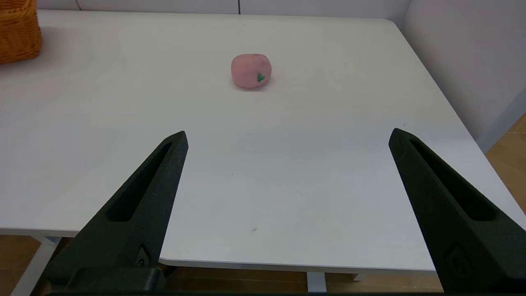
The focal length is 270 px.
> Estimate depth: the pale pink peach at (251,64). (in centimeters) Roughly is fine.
40 centimeters
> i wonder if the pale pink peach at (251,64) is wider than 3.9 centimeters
Yes
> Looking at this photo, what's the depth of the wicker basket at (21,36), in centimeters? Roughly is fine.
44 centimeters
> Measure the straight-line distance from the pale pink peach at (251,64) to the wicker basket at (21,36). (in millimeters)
392 millimeters
